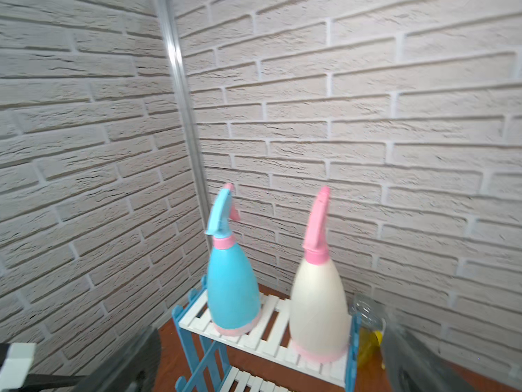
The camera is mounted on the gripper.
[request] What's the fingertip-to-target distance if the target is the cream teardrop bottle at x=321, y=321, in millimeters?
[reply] About 249 millimeters
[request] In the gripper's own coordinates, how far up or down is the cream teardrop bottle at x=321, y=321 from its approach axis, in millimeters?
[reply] Down by 184 millimeters
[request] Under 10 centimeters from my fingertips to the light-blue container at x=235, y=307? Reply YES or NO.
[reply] NO
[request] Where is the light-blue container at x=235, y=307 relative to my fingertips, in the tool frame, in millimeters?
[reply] Left by 60 millimeters, down by 201 millimeters, forward by 192 millimeters
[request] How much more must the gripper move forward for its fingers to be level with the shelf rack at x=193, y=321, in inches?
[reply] About 8.7 inches
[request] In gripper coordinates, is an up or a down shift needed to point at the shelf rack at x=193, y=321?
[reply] Down
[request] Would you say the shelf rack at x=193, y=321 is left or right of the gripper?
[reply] Left
